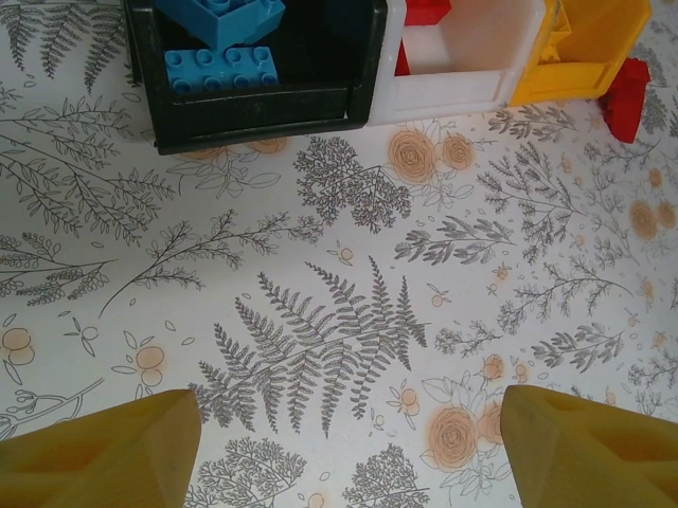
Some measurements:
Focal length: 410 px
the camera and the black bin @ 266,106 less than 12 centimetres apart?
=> No
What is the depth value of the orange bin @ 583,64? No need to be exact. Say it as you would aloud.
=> Thirty-two centimetres
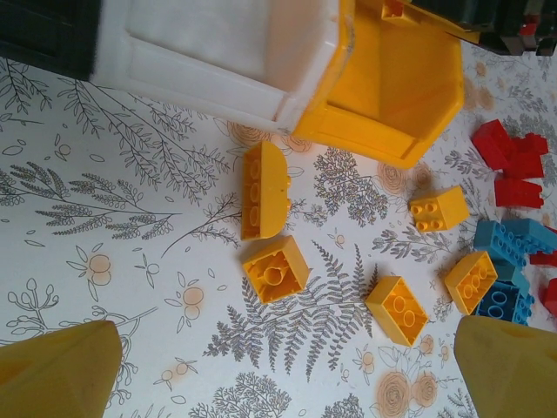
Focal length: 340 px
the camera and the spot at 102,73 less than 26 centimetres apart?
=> Yes
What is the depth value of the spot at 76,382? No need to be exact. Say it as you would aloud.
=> Eight centimetres
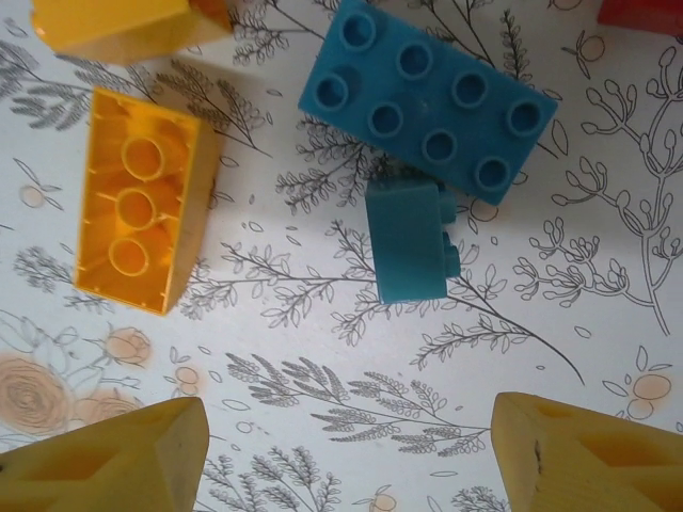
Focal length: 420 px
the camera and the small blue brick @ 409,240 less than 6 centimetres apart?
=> No
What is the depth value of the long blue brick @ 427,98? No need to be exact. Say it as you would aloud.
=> Eleven centimetres
